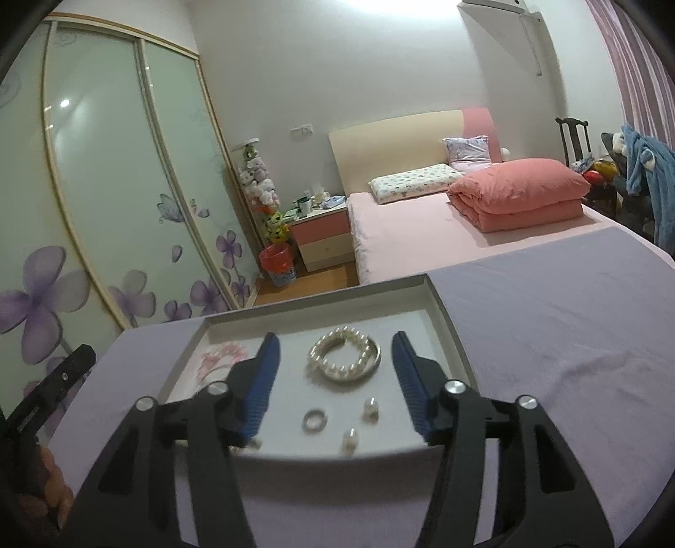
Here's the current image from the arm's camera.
Q: In the actual world, the spot at pixel (x=332, y=141) is how far from the purple-covered table at pixel (x=549, y=321) (centimeters)?
A: 206
Q: What's the z-distance of the tray at pixel (x=443, y=312) from the camera (centimeters)?
A: 25
Q: Tell me how far into the scene the purple-covered table at pixel (x=549, y=321) sits, measured from the camera. Answer in centimeters.
A: 21
Q: Between the spot at pixel (x=461, y=206) and the spot at pixel (x=183, y=383), which is at greater depth?
A: spot at pixel (x=461, y=206)
Q: Who is nearer to the camera, the spot at pixel (x=529, y=131) or the spot at pixel (x=540, y=383)?
A: spot at pixel (x=540, y=383)
Q: The spot at pixel (x=343, y=163) and the spot at pixel (x=196, y=315): which of them is farther from the lens?
A: spot at pixel (x=343, y=163)
